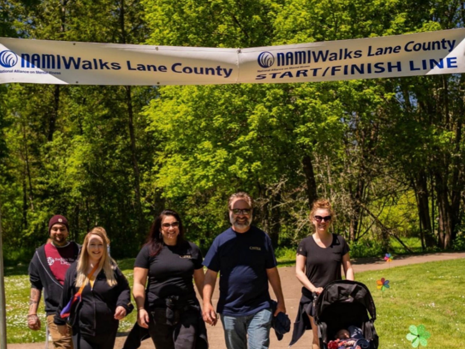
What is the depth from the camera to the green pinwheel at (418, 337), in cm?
766.0
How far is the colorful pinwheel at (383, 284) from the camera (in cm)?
1282.8
